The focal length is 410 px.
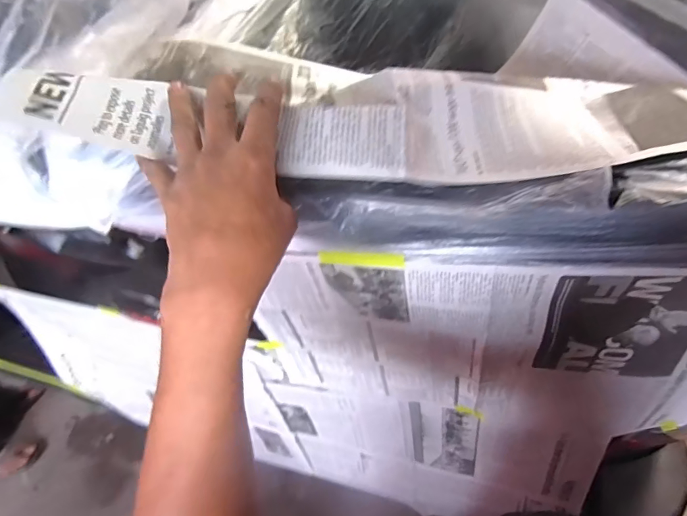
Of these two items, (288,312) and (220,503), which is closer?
(220,503)

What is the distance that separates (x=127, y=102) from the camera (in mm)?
339

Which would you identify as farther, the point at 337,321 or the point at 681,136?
the point at 337,321

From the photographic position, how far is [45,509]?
5.087ft

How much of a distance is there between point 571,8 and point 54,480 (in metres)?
2.042

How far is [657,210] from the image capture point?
27.9 cm

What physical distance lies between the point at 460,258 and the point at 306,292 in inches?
7.13

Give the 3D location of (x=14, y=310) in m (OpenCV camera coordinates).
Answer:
(-0.630, 0.106, 0.888)

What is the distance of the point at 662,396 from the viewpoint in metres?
0.440

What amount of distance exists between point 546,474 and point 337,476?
44.1 cm

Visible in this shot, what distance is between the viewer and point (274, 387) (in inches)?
27.69

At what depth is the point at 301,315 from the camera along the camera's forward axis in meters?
0.506

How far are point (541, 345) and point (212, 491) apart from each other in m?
0.332

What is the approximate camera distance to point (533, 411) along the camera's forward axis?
0.516 metres

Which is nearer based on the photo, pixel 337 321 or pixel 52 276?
pixel 337 321

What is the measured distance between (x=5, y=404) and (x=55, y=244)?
1.497 m

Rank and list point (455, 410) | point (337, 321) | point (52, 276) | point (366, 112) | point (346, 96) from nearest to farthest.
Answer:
1. point (366, 112)
2. point (346, 96)
3. point (337, 321)
4. point (455, 410)
5. point (52, 276)

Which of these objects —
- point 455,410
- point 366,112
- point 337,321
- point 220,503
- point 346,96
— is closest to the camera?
point 220,503

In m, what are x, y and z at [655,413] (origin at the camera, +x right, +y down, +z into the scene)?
(0.398, 0.199, 0.477)

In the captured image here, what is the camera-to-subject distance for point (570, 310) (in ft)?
1.232

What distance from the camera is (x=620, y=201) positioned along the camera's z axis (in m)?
0.281

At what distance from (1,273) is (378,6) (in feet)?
3.396

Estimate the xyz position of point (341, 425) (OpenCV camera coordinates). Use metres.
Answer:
(-0.001, 0.304, 0.742)
